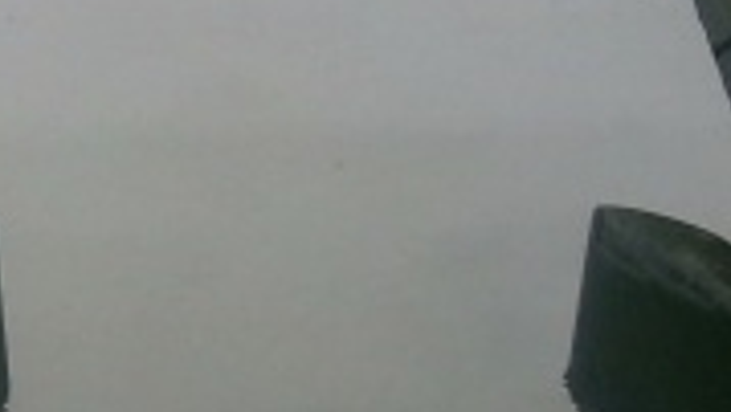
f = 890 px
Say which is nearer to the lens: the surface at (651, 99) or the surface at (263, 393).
The surface at (263, 393).
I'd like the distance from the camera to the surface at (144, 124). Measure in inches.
About 6.7 inches.
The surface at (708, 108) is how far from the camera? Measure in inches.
About 7.3 inches.
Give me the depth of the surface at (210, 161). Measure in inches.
About 6.6 inches.
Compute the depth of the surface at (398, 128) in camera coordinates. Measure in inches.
About 6.9 inches.
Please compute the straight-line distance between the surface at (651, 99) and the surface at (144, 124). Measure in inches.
About 3.9 inches.
